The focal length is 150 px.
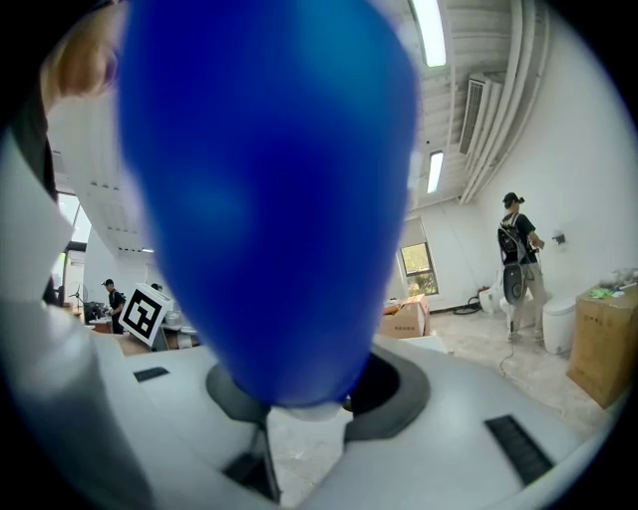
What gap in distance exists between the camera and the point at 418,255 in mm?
3671

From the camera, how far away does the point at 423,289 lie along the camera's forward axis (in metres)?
3.544

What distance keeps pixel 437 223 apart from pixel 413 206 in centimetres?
81.0

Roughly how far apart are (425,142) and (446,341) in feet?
9.972

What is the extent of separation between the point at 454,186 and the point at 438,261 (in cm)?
191.4

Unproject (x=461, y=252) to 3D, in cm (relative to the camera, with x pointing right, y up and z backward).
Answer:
(347.1, 6.9, -291.3)

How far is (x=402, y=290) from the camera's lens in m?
3.739

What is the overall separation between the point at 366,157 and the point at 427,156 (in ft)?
9.996

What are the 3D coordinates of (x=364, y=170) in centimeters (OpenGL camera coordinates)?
(2.2, 4.2, -6.7)

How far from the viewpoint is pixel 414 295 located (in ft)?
11.967

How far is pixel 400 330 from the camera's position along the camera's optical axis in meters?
2.296

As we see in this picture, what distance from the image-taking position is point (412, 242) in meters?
3.761

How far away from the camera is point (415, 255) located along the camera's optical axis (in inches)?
146.45

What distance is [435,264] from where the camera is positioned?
3306mm

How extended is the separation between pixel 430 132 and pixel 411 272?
10.814 feet

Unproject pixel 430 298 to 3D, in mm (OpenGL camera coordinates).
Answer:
(2816, -1107, -3285)

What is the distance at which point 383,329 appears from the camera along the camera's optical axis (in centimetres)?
254.1

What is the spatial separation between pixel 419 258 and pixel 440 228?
38.19 inches
